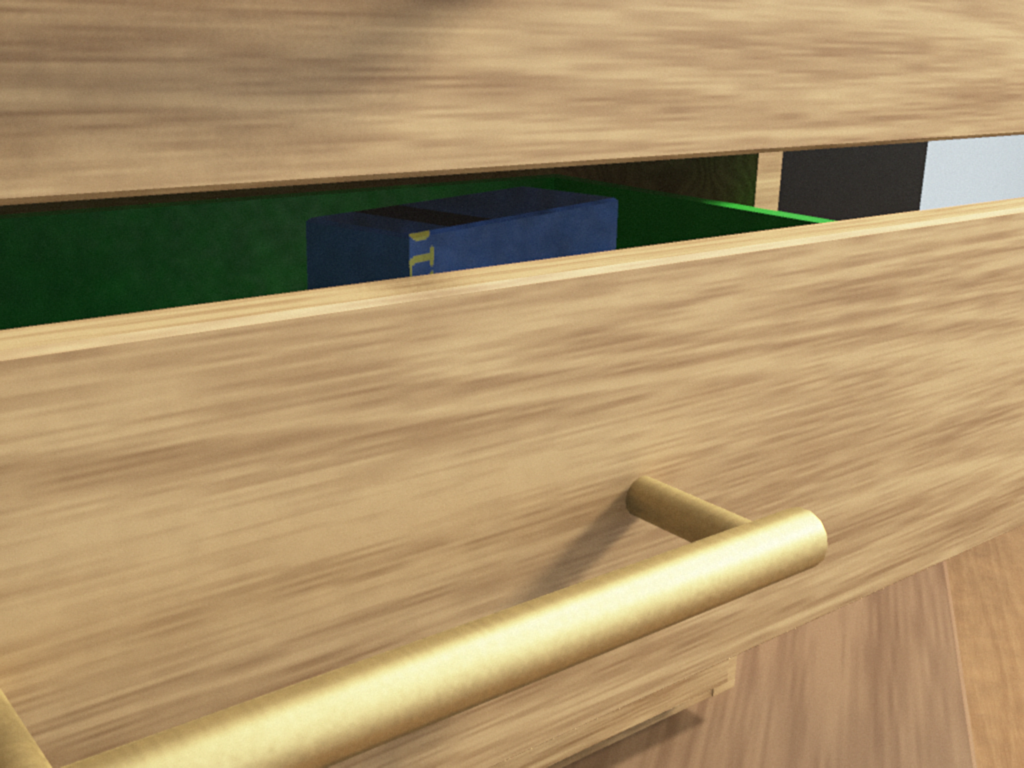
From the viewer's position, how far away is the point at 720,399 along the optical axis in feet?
0.744

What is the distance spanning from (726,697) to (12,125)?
1.239 feet

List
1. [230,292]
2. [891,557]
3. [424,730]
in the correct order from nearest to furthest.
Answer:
[424,730]
[891,557]
[230,292]

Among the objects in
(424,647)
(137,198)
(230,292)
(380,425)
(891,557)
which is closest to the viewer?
(424,647)

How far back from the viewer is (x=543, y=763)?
386 millimetres

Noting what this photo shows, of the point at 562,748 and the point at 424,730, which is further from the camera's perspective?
the point at 562,748

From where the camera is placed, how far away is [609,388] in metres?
0.207

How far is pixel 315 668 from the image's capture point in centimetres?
18.1

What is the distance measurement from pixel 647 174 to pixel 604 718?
0.655ft

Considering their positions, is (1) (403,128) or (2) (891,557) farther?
(2) (891,557)

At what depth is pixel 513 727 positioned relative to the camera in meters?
0.213

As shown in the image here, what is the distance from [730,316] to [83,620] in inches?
5.05

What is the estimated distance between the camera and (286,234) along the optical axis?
1.278ft

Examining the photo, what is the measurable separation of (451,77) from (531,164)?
0.074 ft

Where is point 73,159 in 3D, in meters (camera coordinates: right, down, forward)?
(-0.058, -0.030, 0.152)

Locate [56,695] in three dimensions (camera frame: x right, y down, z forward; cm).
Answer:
(-6.1, 4.2, 15.5)

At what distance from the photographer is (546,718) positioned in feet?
0.715

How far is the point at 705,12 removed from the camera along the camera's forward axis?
0.713ft

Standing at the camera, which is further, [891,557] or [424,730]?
[891,557]

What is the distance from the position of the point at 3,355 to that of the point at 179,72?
0.151 ft

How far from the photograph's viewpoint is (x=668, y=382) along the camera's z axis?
0.709 ft

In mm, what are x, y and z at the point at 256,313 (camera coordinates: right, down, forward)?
(-36, -10, 162)

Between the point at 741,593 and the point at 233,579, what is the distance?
8.0 centimetres
